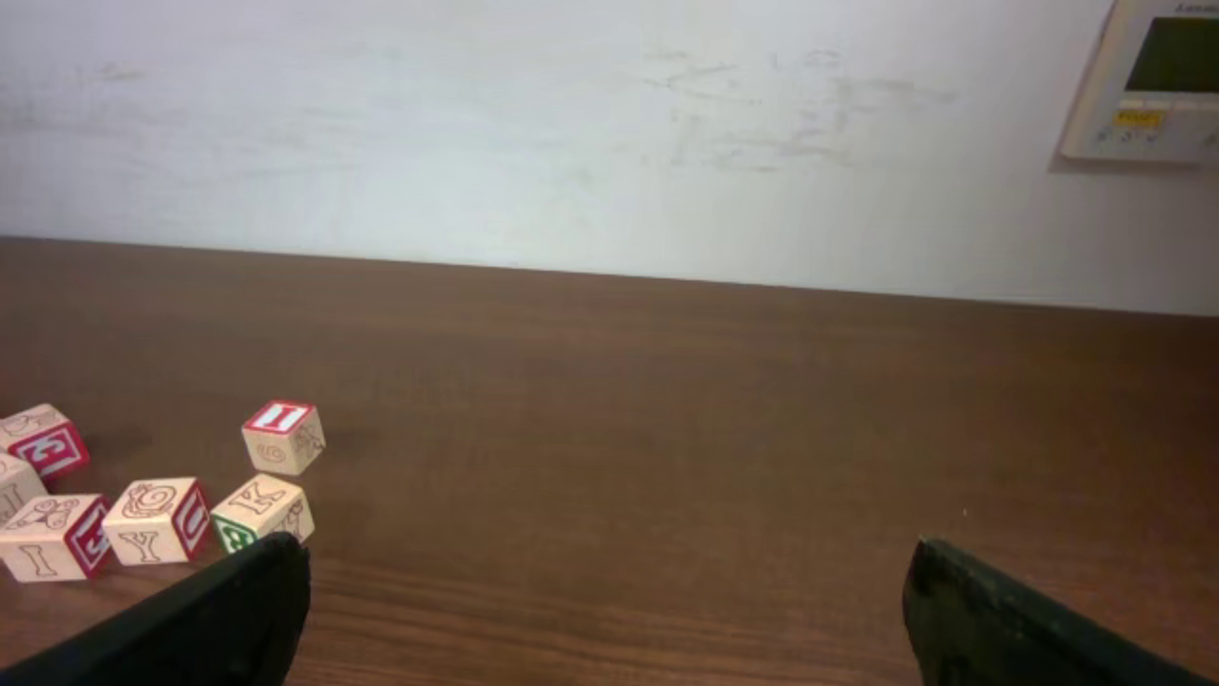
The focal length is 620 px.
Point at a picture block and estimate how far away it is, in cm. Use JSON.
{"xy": [159, 521], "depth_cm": 28.6}
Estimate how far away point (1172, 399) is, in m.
0.45
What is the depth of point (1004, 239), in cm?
56.3
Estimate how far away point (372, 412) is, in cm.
41.4
